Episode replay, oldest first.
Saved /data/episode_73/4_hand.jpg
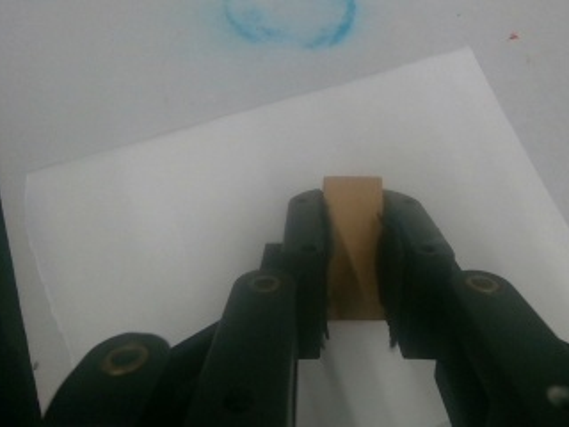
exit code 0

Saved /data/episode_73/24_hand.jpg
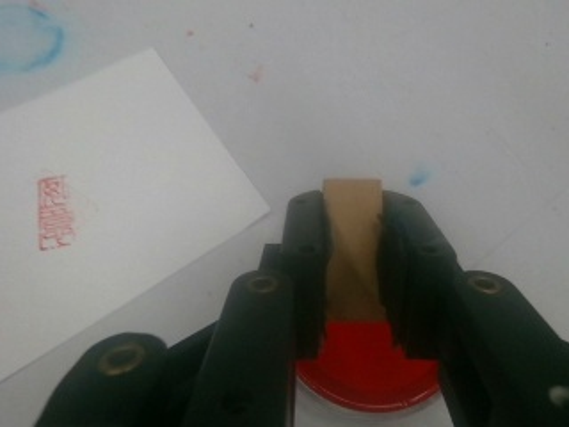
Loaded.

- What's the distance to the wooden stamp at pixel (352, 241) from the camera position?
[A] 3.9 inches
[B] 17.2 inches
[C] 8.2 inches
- A
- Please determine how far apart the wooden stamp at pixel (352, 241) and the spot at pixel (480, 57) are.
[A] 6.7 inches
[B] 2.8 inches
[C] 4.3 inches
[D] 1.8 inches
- A
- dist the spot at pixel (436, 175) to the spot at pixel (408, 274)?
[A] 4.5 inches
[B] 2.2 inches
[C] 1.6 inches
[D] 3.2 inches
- A
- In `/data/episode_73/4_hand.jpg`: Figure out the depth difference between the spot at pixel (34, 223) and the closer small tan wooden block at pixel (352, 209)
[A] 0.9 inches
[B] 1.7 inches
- A
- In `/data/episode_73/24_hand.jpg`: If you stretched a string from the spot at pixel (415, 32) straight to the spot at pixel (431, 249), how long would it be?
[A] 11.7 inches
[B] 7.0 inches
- B
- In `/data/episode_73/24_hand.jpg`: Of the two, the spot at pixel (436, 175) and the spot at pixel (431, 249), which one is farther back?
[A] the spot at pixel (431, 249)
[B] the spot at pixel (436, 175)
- B
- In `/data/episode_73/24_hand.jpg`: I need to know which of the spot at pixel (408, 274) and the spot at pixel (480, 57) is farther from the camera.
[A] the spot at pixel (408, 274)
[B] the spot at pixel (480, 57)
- B
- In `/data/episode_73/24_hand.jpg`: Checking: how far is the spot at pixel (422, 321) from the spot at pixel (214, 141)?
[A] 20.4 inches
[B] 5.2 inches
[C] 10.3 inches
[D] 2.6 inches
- B
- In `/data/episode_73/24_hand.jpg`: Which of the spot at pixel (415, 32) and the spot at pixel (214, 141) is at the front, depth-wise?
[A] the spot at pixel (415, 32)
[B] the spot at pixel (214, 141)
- B
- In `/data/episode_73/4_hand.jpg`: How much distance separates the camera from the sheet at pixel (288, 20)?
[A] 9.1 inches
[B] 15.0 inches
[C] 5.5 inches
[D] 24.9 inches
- C
